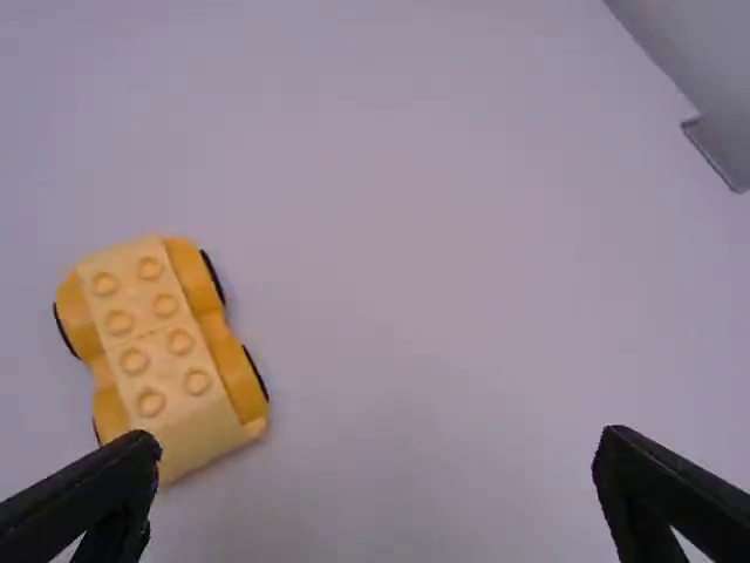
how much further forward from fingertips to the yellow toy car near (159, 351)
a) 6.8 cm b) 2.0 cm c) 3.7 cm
a)
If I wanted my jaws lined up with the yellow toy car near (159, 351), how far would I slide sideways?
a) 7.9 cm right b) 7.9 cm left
b)
